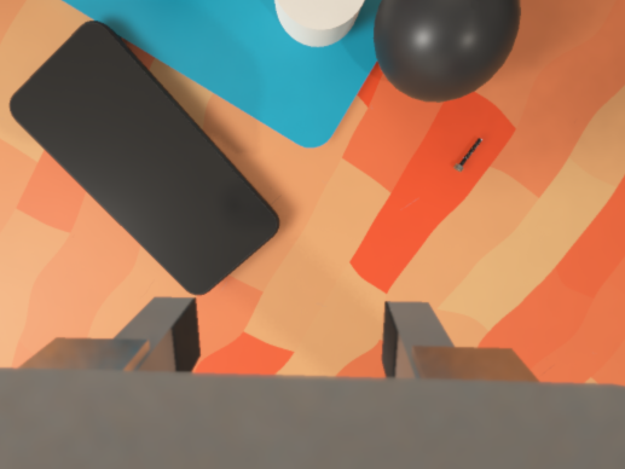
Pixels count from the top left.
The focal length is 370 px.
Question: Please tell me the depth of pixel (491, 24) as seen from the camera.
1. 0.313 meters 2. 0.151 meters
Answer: 2

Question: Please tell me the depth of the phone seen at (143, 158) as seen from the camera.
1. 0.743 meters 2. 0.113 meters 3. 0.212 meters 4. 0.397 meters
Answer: 3

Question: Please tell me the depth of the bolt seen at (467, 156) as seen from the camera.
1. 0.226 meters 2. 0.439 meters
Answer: 1

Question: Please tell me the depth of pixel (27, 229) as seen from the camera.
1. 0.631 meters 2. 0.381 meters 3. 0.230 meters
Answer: 3

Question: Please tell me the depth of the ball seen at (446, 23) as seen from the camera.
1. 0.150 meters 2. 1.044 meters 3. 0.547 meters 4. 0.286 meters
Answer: 1

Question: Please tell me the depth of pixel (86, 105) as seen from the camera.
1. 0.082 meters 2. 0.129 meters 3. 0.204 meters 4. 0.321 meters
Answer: 3

